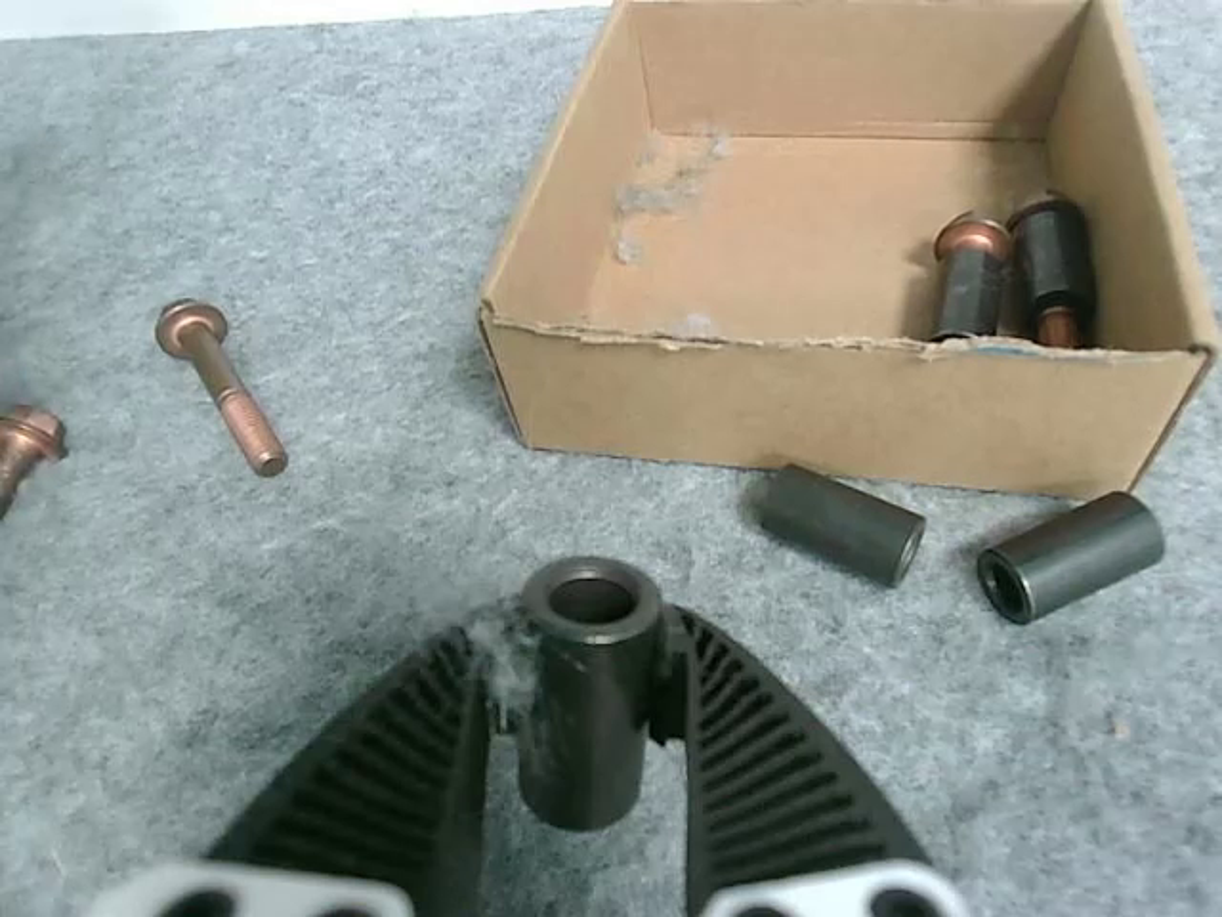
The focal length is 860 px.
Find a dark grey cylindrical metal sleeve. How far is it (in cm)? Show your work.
Position in the image: (1110, 539)
Edge pixels: (1054, 520), (1089, 595)
Size in the image = sqrt((1089 - 1054)^2 + (595 - 520)^2) = 83 px
True size ≈ 1.7 cm
Depth = focal length * true size / size in the image = 860 * 1.7 / 83 = 17.6 cm
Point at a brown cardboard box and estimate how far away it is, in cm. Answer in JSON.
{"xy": [711, 291], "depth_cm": 26.6}
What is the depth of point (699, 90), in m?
0.305
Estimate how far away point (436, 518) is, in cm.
22.6
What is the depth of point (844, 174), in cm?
29.5
